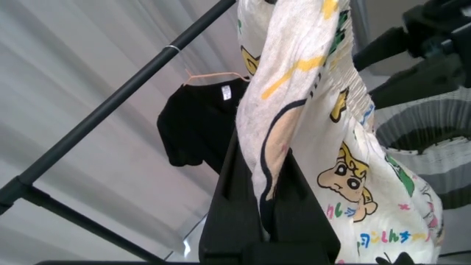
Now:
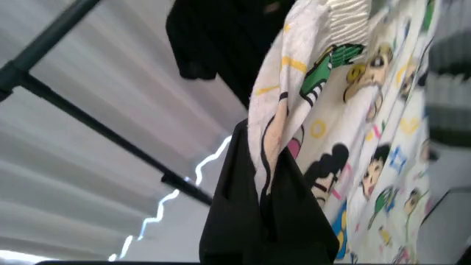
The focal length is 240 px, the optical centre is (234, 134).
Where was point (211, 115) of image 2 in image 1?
[198, 188]
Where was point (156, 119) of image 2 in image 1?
[143, 195]
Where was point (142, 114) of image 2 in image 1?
[129, 191]
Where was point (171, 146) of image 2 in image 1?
[158, 221]
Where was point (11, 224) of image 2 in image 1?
out of view
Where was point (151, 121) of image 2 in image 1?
[138, 197]
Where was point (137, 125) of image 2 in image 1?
[124, 202]
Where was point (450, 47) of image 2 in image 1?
[404, 121]
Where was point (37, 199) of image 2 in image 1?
out of view
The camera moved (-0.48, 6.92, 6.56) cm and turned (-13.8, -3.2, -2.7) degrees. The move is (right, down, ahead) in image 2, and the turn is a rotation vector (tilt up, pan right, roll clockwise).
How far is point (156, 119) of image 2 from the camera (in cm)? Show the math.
Same point in image 1: (143, 195)
Lens distortion: small
Corrected for the turn = (143, 195) rotated by (13.8, 3.2, 2.7) degrees = (159, 132)
Disparity in y = 132 − 119 = 13 px
Pixels from centre = 132 − 134 = -2 px
Depth = (focal length × move down − pixels from centre × move ahead) ÷ disparity = (240 × 6.92 − (-2) × 6.56) ÷ 13 = (1660.8 − (-13.12)) ÷ 13 = 1673.92 ÷ 13 = 128.8 cm
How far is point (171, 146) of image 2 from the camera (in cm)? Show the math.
Same point in image 1: (158, 221)
Lens distortion: small
Corrected for the turn = (158, 221) rotated by (13.8, 3.2, 2.7) degrees = (174, 156)
Disparity in y = 156 − 146 = 10 px
Pixels from centre = 156 − 134 = 22 px
Depth = (focal length × move down − pixels from centre × move ahead) ÷ disparity = (240 × 6.92 − 22 × 6.56) ÷ 10 = (1660.8 − 144.32) ÷ 10 = 1516.48 ÷ 10 = 151.6 cm
